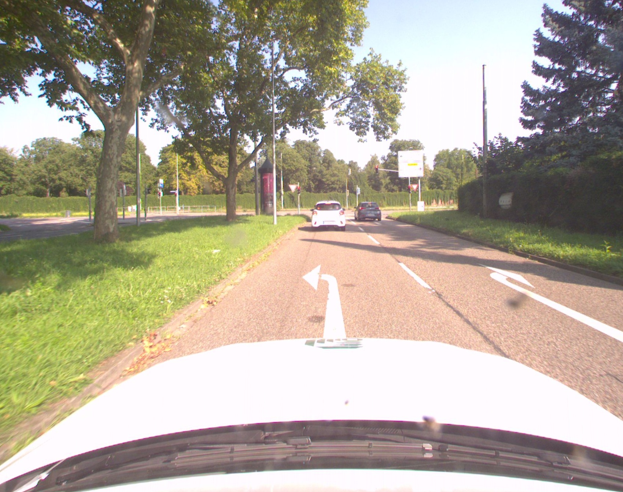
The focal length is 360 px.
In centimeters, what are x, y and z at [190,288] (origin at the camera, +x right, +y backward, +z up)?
(-181, -558, -61)

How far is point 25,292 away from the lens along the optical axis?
16.6ft

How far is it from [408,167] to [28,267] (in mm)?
28975

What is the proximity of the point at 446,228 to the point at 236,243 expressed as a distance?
9652 mm

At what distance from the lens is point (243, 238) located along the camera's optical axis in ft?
39.7

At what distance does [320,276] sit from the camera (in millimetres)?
7174

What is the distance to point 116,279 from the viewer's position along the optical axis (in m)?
5.92

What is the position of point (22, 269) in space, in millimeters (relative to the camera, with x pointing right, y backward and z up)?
(-5374, -7031, -392)

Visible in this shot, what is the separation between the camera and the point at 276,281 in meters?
6.91

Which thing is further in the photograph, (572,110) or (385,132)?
(385,132)

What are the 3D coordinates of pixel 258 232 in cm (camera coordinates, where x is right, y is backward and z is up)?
(-201, -1398, 56)

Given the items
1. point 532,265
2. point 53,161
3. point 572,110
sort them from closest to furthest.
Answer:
point 532,265 → point 572,110 → point 53,161

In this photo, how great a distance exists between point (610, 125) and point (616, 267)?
9.75 metres

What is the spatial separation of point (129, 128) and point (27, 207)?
229 feet

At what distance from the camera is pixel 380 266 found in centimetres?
814

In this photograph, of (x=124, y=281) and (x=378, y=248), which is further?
(x=378, y=248)

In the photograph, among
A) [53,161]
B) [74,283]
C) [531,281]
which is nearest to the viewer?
[74,283]

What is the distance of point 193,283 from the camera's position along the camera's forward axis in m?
5.94

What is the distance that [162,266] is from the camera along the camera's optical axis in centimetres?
741

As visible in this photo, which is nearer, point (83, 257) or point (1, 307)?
point (1, 307)

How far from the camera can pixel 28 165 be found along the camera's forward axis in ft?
232

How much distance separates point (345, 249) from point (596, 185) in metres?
8.63

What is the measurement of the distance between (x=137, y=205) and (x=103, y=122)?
9.16 m
